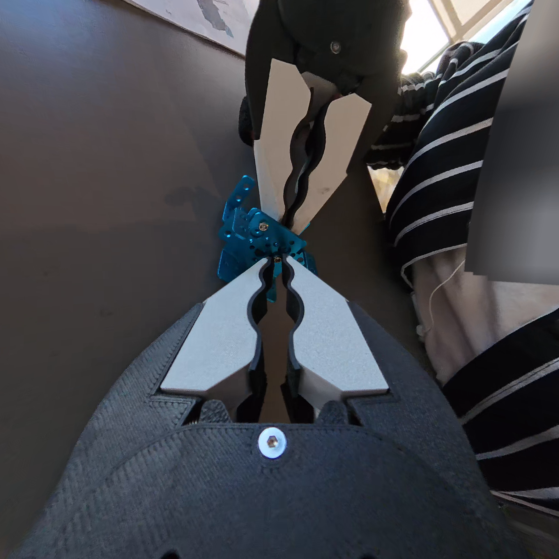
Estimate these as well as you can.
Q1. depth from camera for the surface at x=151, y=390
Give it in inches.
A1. About 2.5 inches.

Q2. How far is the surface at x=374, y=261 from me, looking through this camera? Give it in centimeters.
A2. I'd say 26.5 centimeters.

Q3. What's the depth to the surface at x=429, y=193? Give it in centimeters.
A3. The surface at x=429, y=193 sits about 21.9 centimeters away.

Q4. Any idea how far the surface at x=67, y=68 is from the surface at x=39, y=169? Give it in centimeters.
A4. Roughly 6.7 centimeters in a straight line.

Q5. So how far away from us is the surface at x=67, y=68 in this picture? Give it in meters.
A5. Close to 0.126 meters.

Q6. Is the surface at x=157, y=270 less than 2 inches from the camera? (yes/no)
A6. no

